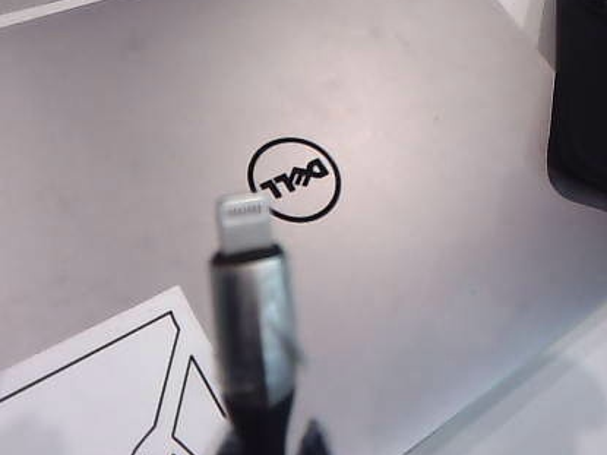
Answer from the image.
<question>Estimate the camera's range to the spot at (53, 267). Tell me briefly.</question>
<answer>24.5 centimetres or so.</answer>
<question>how far between the spot at (538, 101) and the spot at (146, 379)
Tell me briefly.</question>
<answer>approx 23.0 centimetres</answer>
<question>Which of these two is further from the camera: the spot at (182, 214), the spot at (546, 170)? Tell me briefly.</question>
<answer>I think the spot at (546, 170).</answer>
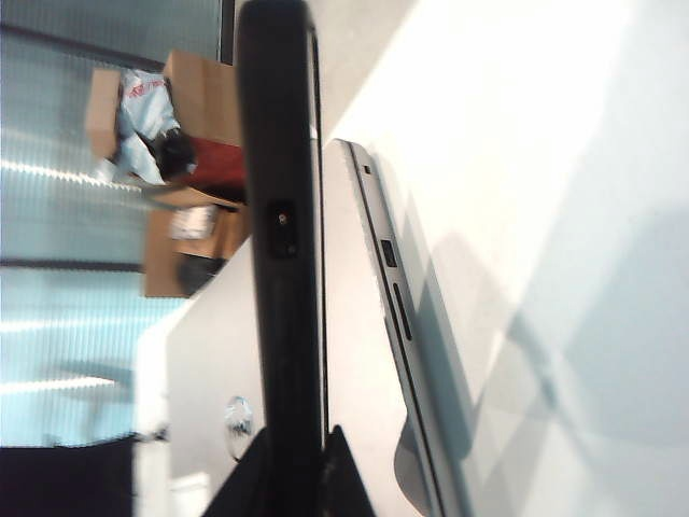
<question>Estimate the camera's range to the spot at (359, 359). Tell me briefly.</question>
<answer>21.5 centimetres or so.</answer>
<question>how far between the spot at (359, 359) and the spot at (552, 331)
Tell me briefly.</question>
<answer>approx 8.6 centimetres</answer>
<question>Which of these two is further from the camera: the spot at (524, 225), the spot at (392, 225)? Tell me briefly.</question>
<answer>I think the spot at (392, 225).</answer>
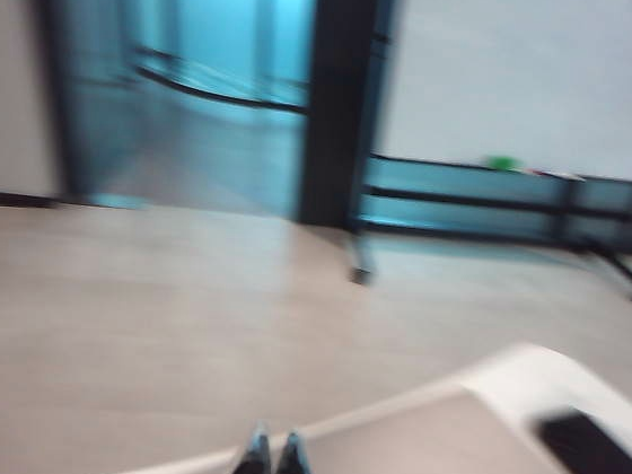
<question>Estimate the camera's range to the spot at (84, 133). Tell me briefly.</question>
<answer>237.4 centimetres or so.</answer>
<question>how far between the spot at (589, 140) and the spot at (521, 344)
Tell me briefly.</question>
<answer>approx 91.3 centimetres</answer>
<question>Which of these two is further from the camera: the spot at (521, 344), the spot at (154, 148)? Tell me briefly.</question>
<answer>I think the spot at (154, 148).</answer>
